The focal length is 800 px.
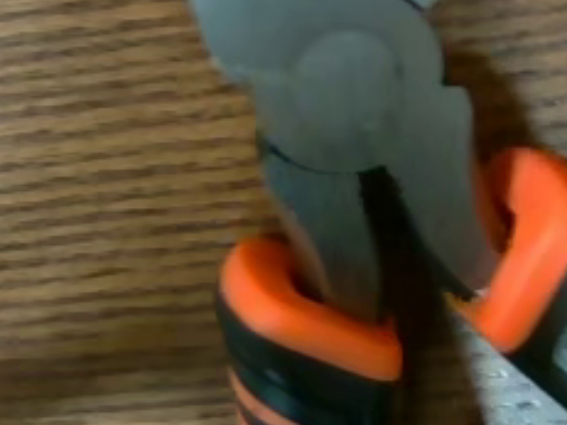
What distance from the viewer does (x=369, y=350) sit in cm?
7.6

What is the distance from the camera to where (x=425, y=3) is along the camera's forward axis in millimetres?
67

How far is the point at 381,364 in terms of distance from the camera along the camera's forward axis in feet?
0.253

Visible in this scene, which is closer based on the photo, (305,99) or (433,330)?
(305,99)

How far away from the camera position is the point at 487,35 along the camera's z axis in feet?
0.269

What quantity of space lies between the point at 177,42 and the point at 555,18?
37mm

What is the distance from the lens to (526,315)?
7.5cm

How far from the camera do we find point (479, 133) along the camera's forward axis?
0.086m

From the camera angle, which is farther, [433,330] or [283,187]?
[433,330]

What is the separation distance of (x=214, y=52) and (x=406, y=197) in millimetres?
21

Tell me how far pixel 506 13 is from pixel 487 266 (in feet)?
0.084

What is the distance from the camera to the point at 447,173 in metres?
0.072

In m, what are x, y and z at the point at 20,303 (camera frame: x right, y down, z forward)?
(-0.030, 0.010, 0.088)

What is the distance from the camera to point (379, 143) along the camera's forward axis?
0.070 m

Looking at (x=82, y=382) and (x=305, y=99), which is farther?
(x=82, y=382)

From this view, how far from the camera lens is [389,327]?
0.263 feet

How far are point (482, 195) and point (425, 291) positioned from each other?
0.066ft

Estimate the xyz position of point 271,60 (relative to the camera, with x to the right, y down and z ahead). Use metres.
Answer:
(-0.001, -0.013, 0.066)

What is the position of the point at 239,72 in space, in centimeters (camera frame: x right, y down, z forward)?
(-0.4, -1.2, 6.7)
